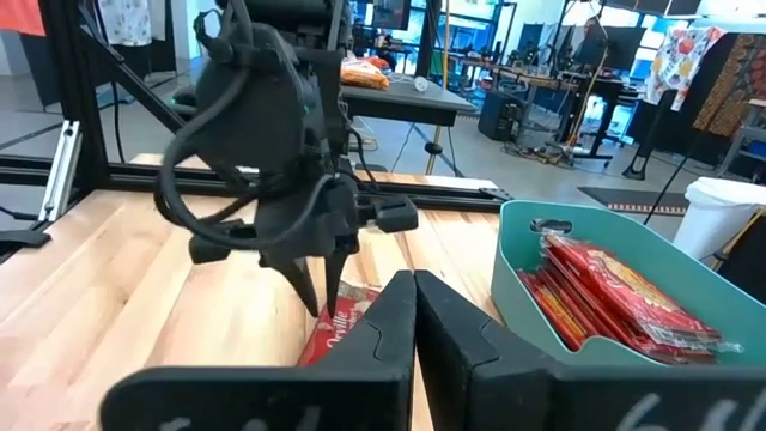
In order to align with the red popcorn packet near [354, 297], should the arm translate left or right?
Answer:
left
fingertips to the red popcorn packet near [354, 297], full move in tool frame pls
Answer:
40 mm left; 187 mm down; 289 mm forward
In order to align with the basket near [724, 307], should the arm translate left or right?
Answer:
right
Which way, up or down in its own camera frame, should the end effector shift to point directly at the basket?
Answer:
down
